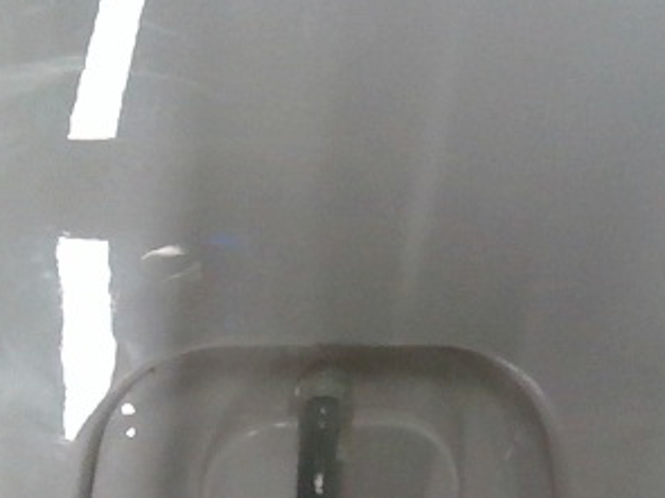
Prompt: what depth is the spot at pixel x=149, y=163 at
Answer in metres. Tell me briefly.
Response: The depth of the spot at pixel x=149, y=163 is 0.170 m.

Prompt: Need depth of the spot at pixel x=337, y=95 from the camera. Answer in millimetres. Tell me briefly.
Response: The spot at pixel x=337, y=95 has a depth from the camera of 171 mm.

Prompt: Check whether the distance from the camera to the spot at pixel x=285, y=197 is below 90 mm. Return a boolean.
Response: false

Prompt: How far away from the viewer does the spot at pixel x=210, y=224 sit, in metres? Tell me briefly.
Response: In this image, the depth of the spot at pixel x=210, y=224 is roughly 0.171 m.

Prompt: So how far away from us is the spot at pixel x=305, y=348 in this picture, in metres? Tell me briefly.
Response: The distance from the camera to the spot at pixel x=305, y=348 is 0.178 m.

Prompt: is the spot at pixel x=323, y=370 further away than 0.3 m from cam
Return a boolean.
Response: false

